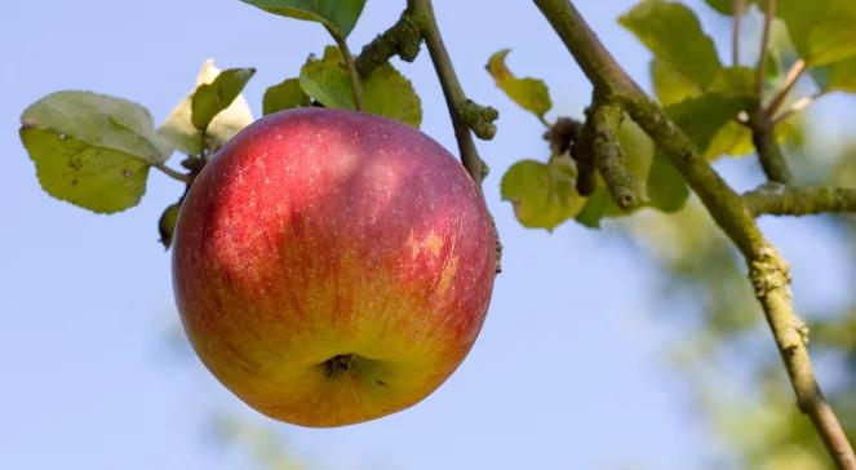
i wonder if the green leaf at pixel (92, 149) is wider than 2 in no
How far from the camera would you say the tree branch at pixel (612, 154) is? (in inches) ~20.5 in
What does the apple at pixel (333, 265) measure across? (in inches) ~2.9 in
In the real world, how wide is the tree branch at pixel (612, 154)? (in inches) ~0.3 in
Length of the tree branch at pixel (612, 154)? (in inches) ~1.2 in
